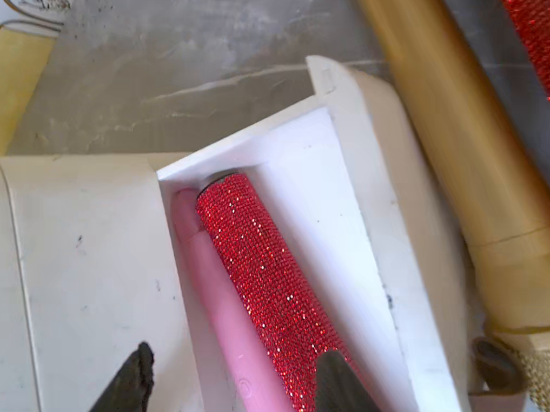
| d(the spot at pixel (222,391), the pink microphone at pixel (253,376)) | 2.9 cm. |
| the pink microphone at pixel (253,376) depth from viewpoint | 22.7 cm. |
| the spot at pixel (222,391) or the drawer at pixel (377,203) in front | The drawer at pixel (377,203). |
| camera range to the spot at pixel (14,92) | 43.8 cm. |
